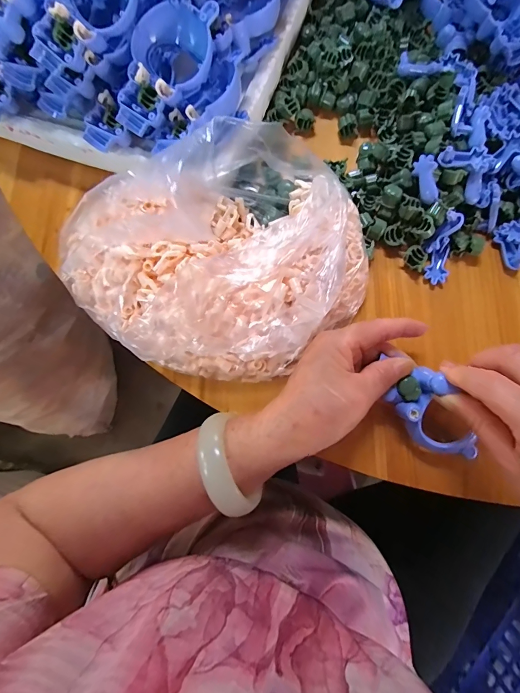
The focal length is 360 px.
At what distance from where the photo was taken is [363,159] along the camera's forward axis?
30.9 centimetres

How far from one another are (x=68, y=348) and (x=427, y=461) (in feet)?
2.584

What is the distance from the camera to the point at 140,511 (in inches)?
10.29

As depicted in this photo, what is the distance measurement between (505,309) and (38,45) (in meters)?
0.414

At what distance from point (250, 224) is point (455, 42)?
0.898ft

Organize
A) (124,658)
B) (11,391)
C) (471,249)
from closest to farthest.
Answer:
(124,658)
(471,249)
(11,391)

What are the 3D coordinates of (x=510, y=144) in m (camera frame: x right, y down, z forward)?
(0.215, -0.173, 0.282)

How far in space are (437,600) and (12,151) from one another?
0.705m

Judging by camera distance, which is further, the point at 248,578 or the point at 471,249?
the point at 471,249

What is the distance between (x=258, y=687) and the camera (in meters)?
0.207

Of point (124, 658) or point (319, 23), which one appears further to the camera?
point (319, 23)

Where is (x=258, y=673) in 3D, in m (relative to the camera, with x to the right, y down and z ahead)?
(0.001, 0.173, 0.212)

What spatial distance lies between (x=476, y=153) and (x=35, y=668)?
0.418 meters

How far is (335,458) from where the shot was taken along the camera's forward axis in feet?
0.943

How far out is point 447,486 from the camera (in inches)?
10.98

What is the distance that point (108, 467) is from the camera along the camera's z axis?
0.911 feet

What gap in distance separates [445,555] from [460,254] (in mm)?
408

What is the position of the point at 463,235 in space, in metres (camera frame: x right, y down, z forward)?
(0.173, -0.095, 0.289)

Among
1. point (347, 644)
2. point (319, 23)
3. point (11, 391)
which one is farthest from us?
point (11, 391)

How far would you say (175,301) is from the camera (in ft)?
0.888

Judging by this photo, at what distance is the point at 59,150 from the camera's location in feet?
1.024

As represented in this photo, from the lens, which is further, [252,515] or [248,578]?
[252,515]

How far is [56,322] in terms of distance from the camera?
0.790 meters
